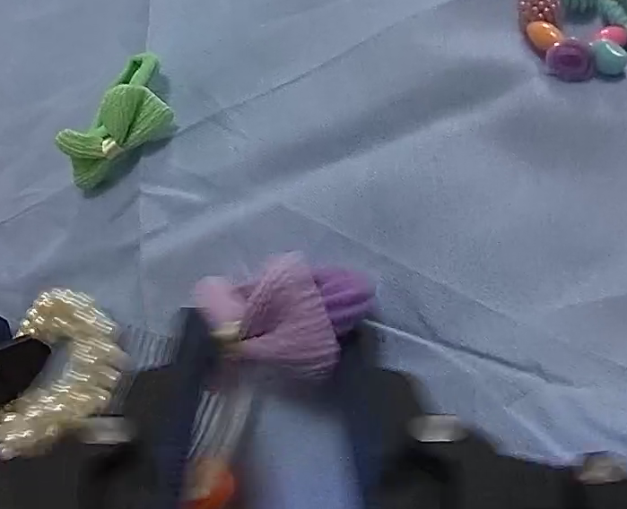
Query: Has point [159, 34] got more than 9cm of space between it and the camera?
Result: Yep.
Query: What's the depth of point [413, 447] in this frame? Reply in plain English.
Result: From the lens, point [413, 447] is about 8.2cm away.
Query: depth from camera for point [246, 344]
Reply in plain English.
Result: In camera coordinates, point [246, 344] has a depth of 11.9cm.
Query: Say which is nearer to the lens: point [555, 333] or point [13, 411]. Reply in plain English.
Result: Comparing point [555, 333] with point [13, 411], the nearer to the camera is point [555, 333].
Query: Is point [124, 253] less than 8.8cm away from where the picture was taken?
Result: Nope.
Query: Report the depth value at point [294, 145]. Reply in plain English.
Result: The photo places point [294, 145] at a depth of 15.7cm.
